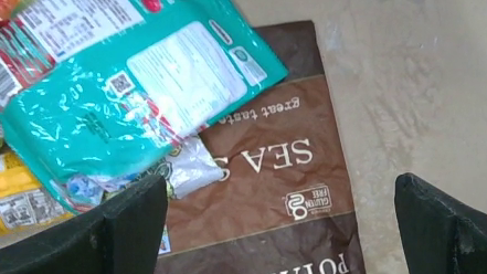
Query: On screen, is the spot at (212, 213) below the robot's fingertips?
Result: yes
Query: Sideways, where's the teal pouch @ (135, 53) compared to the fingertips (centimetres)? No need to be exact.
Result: left: 9 centimetres
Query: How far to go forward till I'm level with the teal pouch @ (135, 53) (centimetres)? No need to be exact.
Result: 13 centimetres
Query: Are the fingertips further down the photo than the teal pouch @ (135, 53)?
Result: yes
